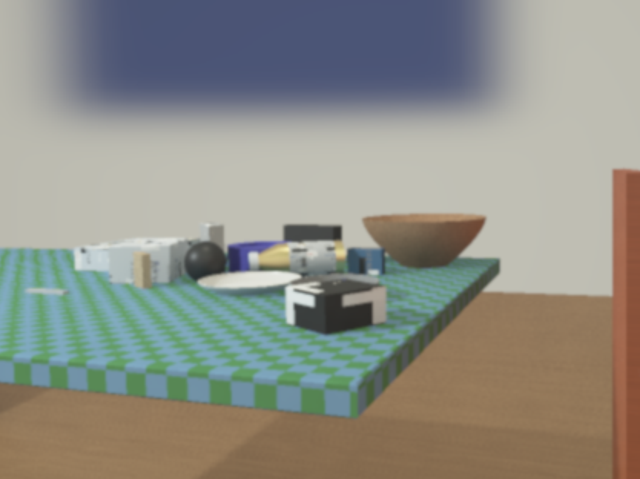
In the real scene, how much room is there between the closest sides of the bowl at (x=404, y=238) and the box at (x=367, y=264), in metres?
0.028
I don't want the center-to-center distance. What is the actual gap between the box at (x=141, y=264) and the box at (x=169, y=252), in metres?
0.019
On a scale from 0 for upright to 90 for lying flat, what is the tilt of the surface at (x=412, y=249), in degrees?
43
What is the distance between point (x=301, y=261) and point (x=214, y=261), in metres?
0.138
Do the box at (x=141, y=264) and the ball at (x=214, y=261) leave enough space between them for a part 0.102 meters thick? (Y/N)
N.
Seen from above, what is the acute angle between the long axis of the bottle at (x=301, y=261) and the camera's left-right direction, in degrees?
10
